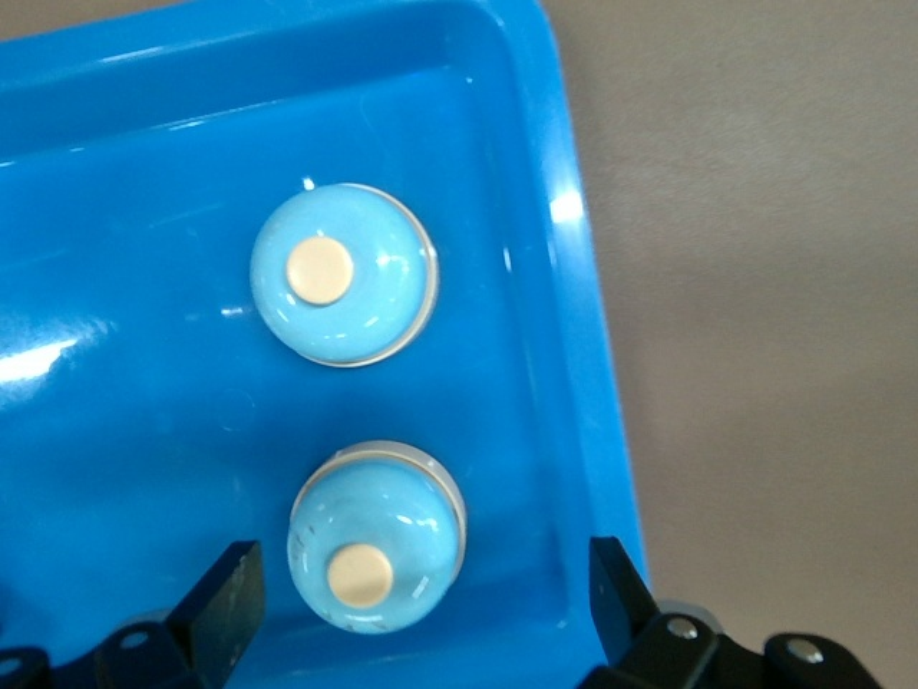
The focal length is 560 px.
<question>In an upside-down mirrored copy of this picture, flipped only top to bottom, which half holds the part of the tray at x=164, y=429: left or right?</question>
<answer>left</answer>
<question>If you were moving the beige button at x=320, y=266 instead, would you move it left or right, as the camera sees it, to put it dead centre?</question>
<answer>right</answer>
